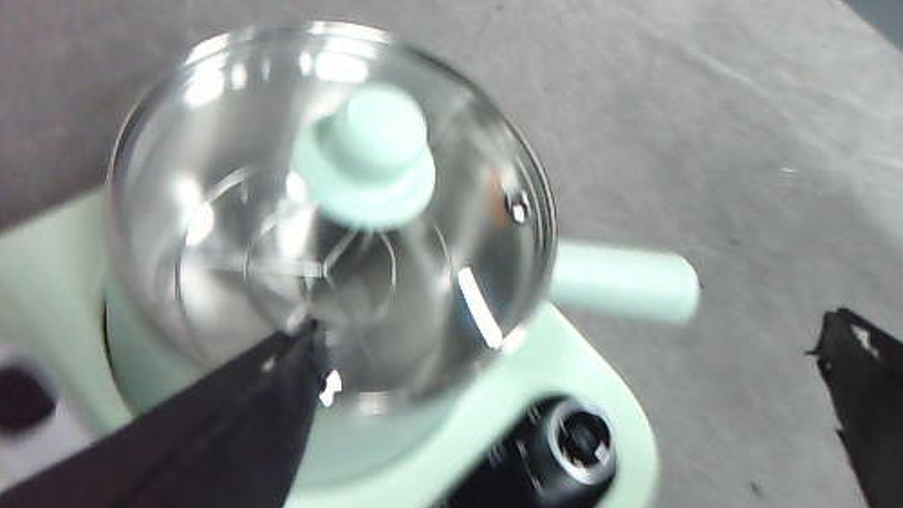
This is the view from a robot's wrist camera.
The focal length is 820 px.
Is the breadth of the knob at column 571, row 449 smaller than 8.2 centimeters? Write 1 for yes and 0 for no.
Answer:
1
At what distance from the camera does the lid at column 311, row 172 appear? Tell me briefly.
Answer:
About 27.7 centimeters.
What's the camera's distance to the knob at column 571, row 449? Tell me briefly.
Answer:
The depth is 35.2 centimeters.
